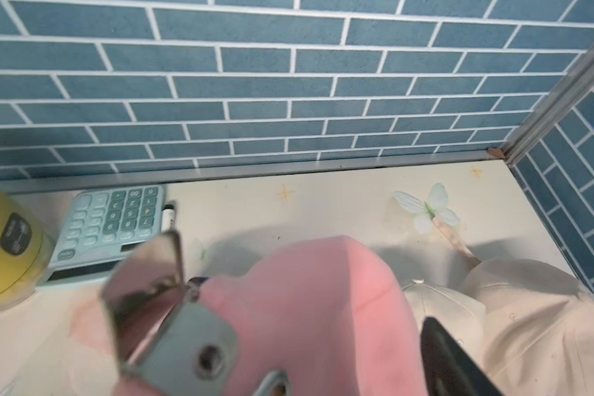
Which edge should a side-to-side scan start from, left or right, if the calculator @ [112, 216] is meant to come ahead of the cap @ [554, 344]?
left
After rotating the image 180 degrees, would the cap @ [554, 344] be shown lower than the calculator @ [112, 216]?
no
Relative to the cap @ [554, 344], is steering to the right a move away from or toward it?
toward
